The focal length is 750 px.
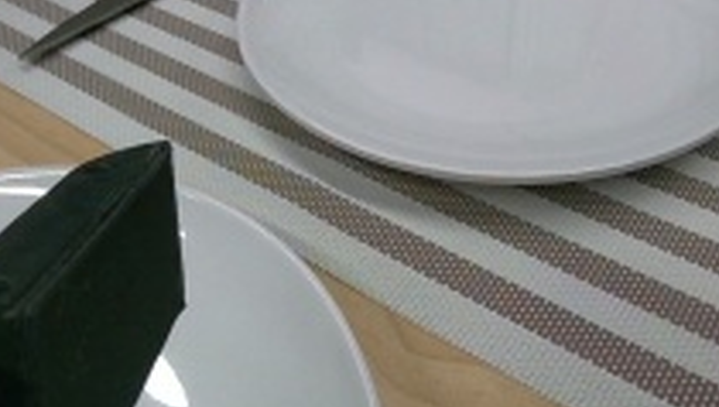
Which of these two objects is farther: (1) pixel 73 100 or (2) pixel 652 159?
(1) pixel 73 100

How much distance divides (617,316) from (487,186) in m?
0.059

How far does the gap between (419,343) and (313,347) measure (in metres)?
0.034

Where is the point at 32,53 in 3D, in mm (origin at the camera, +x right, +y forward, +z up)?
(-131, 300, 61)

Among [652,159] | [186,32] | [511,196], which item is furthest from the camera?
[186,32]

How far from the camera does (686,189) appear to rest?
0.227m

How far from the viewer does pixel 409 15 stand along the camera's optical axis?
11.86 inches

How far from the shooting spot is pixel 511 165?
0.720 feet

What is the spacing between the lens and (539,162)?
0.220 meters

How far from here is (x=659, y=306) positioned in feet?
0.656

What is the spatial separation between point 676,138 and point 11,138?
8.87 inches

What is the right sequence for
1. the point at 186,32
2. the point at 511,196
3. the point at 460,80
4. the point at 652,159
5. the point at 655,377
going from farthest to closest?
the point at 186,32, the point at 460,80, the point at 511,196, the point at 652,159, the point at 655,377

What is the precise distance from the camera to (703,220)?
21.9 centimetres

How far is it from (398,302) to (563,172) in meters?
0.060

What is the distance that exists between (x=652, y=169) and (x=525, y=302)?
6.9cm

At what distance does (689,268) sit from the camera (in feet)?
0.679

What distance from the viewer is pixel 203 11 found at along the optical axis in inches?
12.59

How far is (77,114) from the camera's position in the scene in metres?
0.276

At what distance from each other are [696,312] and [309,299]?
4.07 inches

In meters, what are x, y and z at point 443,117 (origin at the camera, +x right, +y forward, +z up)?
(0.029, 0.253, 0.030)

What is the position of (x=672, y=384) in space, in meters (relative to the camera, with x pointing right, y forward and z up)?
(0.078, 0.184, -0.045)

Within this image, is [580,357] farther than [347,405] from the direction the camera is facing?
Yes

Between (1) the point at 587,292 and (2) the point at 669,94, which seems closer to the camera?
(1) the point at 587,292
